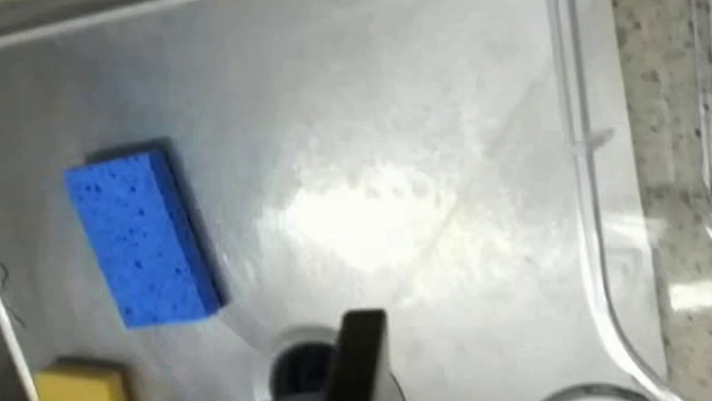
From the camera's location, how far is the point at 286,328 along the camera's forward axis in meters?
0.582

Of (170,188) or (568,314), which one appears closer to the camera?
(568,314)

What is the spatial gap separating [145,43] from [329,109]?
12.6cm

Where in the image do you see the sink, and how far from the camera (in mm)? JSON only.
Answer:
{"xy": [415, 38], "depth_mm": 475}

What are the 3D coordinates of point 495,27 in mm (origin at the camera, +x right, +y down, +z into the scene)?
(70, -87, 452)

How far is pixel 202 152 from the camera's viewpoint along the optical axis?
1.858 feet

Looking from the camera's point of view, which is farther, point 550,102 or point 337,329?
point 337,329

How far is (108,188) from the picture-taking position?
588 mm

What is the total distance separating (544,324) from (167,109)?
263mm

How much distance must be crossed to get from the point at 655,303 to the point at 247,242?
331 millimetres

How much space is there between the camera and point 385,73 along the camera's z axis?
0.490 metres

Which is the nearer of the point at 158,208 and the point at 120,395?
the point at 158,208

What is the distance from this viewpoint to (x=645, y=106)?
10.60 inches

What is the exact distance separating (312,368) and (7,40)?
286 mm

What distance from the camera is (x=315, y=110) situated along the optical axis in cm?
51.8

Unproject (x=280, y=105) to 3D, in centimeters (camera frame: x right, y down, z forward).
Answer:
(-4.2, -5.4, 52.8)

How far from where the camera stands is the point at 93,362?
0.677 m

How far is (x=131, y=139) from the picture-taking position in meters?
0.590
